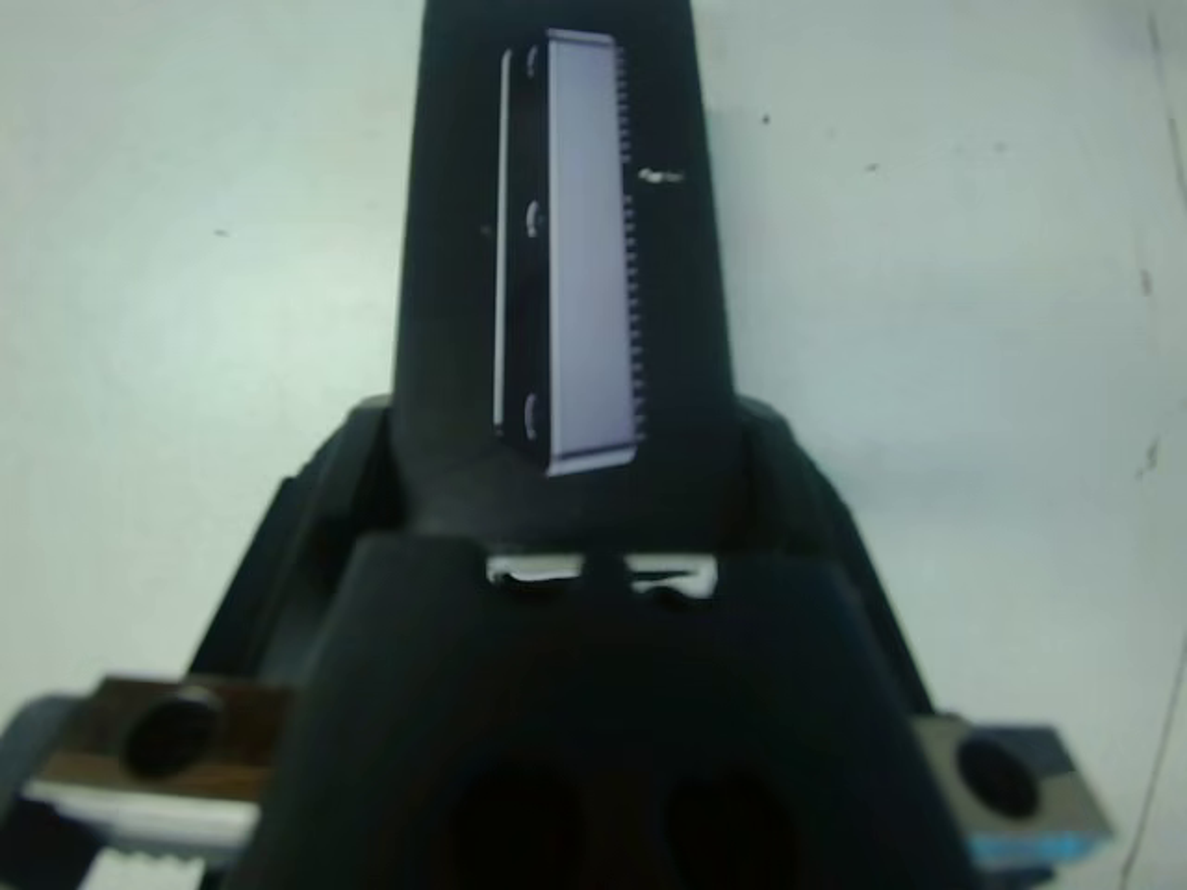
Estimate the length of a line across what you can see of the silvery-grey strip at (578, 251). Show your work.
True size ≈ 1.4 cm
Opposite edges: (550, 252), (626, 251)
Apparent size = √((626 − 550)² + (252 − 251)²) = 76 px
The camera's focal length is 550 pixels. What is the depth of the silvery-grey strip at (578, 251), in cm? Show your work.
Depth = focal length × true size ÷ apparent size = 550 × 1.4 ÷ 76 = 10.1 cm
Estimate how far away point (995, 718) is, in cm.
15.8
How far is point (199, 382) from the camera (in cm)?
14.8
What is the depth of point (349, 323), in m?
0.15
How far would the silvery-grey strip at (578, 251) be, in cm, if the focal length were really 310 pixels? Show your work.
Depth = focal length × true size ÷ apparent size = 310 × 1.4 ÷ 76 = 5.7 cm
